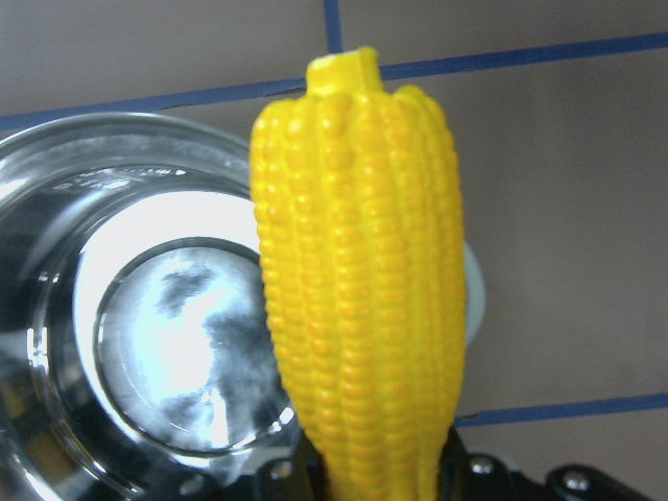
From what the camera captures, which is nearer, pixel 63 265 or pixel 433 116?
pixel 433 116

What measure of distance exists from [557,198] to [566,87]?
0.07 m

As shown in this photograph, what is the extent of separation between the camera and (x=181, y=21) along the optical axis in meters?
0.33

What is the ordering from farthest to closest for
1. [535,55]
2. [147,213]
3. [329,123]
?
1. [535,55]
2. [147,213]
3. [329,123]

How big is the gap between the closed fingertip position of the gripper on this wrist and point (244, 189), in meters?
0.11

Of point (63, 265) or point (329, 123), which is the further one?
point (63, 265)

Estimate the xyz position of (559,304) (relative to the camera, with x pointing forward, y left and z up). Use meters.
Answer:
(0.326, -0.151, -0.035)

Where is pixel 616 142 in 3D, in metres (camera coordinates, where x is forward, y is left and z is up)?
(0.319, -0.185, 0.072)

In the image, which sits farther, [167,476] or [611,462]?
[611,462]

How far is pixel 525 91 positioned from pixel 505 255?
0.11 meters

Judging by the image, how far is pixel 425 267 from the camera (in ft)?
0.38

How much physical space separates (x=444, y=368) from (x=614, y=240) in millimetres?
256

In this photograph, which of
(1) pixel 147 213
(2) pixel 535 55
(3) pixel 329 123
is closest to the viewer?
(3) pixel 329 123

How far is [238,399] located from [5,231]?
6.08 inches

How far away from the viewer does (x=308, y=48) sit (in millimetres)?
325

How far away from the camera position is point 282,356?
0.424ft

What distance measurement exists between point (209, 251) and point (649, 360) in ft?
0.98

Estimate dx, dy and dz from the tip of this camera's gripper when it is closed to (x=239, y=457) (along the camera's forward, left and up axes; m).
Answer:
(0.133, 0.070, -0.067)

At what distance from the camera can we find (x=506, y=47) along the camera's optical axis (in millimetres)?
319

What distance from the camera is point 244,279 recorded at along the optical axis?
291 millimetres

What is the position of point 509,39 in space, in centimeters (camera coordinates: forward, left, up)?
(31.9, -11.5, 14.1)

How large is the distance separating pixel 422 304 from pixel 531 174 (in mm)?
241

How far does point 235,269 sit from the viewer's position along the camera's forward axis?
11.46 inches

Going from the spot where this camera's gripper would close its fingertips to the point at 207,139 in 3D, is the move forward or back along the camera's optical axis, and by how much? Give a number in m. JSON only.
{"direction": "forward", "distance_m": 0.038}

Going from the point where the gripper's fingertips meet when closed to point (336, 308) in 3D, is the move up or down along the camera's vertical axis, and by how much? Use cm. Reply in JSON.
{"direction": "up", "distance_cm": 4.4}

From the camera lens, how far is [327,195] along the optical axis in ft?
0.36

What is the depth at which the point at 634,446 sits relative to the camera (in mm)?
327
